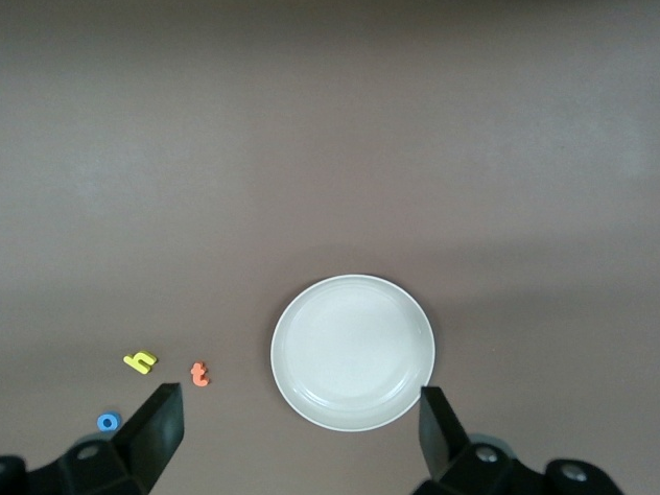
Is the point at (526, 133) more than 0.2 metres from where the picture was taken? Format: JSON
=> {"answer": true}
